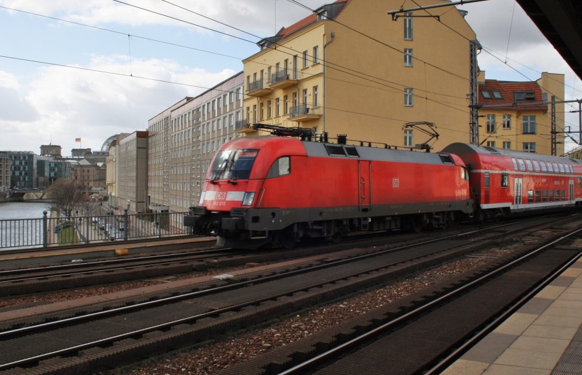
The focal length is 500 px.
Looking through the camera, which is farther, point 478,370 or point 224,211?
point 224,211

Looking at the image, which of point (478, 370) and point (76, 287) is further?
point (76, 287)

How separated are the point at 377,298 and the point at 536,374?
4.47 meters

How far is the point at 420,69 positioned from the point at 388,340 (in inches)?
1327

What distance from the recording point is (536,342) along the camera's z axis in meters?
6.33

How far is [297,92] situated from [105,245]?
75.7ft

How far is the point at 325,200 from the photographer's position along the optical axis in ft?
52.9

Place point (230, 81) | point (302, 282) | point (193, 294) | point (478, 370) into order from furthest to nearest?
point (230, 81) → point (302, 282) → point (193, 294) → point (478, 370)

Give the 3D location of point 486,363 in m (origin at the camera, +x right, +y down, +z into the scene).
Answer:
(2.09, 1.88, 5.57)

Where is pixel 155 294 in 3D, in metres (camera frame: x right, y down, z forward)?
(-2.47, 1.93, 9.06)

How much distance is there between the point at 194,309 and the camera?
26.2 feet

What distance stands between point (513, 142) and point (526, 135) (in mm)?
1337

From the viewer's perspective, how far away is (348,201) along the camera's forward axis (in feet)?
56.0

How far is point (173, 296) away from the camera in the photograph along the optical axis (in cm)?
864

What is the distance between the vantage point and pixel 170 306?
8158 mm

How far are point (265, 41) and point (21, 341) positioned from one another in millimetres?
39116

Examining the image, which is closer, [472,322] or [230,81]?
[472,322]

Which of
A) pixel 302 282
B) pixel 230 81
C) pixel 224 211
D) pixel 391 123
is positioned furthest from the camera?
pixel 230 81

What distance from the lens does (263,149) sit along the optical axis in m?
14.5

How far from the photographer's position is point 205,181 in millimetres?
15918

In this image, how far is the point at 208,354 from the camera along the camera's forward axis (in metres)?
6.29

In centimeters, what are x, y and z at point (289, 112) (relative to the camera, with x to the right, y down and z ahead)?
(-14, -538, 3626)

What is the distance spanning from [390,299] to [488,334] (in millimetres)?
2852
